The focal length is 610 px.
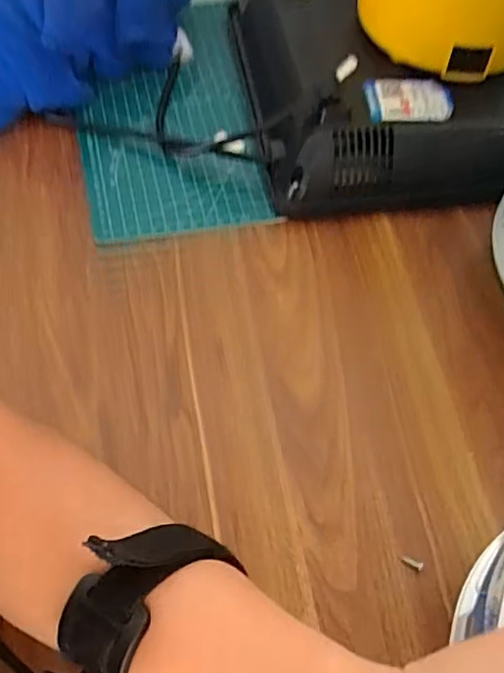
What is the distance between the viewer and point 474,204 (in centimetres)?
50.5

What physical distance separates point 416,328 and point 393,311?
2.1 centimetres

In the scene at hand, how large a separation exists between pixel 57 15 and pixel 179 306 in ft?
0.897

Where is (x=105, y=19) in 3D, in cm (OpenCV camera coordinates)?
(-11.7, -25.1, 55.7)

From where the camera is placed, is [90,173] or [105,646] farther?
[90,173]

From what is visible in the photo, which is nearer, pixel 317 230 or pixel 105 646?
pixel 105 646

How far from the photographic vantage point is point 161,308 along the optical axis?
1.469 ft

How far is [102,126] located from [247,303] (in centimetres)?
22.3

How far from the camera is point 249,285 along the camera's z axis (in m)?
0.454

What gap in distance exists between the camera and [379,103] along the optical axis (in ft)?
1.647

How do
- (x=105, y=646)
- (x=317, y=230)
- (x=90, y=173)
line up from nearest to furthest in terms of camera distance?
(x=105, y=646) < (x=317, y=230) < (x=90, y=173)

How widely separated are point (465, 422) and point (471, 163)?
21.8 cm

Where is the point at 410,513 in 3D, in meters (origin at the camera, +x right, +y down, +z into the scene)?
(0.097, 0.109, 0.351)

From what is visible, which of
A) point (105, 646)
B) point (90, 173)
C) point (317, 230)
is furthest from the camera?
point (90, 173)

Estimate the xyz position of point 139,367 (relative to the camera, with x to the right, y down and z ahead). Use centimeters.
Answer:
(-7.5, 2.5, 41.9)

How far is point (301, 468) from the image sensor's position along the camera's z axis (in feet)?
1.207

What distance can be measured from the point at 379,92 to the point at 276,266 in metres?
0.165

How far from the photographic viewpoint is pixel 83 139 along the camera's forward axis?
54.9 centimetres

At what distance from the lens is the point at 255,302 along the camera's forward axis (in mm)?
447

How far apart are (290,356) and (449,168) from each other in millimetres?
209

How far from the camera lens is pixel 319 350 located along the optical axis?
427mm

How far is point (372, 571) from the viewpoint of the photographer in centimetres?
32.7
